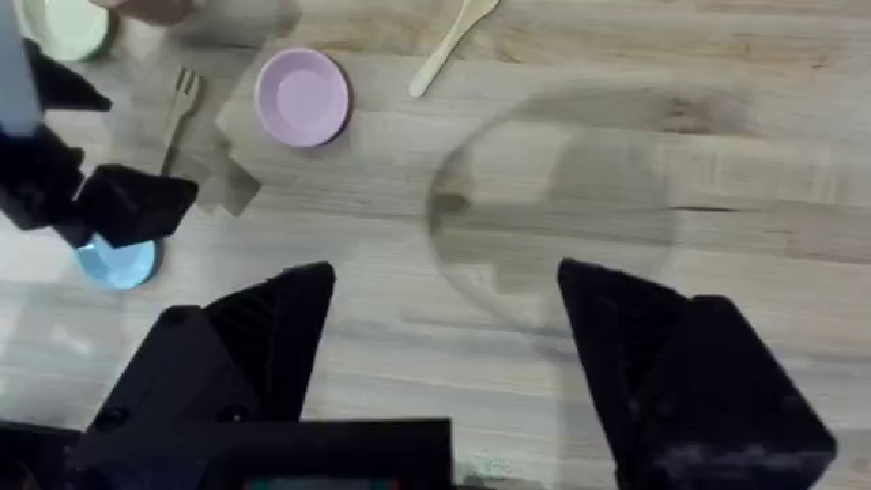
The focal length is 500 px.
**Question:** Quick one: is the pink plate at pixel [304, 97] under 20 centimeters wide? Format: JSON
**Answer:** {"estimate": true}

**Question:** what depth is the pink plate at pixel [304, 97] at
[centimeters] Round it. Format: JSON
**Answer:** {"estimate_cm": 41}

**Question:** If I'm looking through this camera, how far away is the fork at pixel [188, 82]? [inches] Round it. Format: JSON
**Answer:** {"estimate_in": 17}

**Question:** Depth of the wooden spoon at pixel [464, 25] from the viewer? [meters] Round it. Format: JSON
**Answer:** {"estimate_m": 0.39}

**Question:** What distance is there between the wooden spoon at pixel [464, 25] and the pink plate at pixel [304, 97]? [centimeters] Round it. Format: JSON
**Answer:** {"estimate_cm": 14}

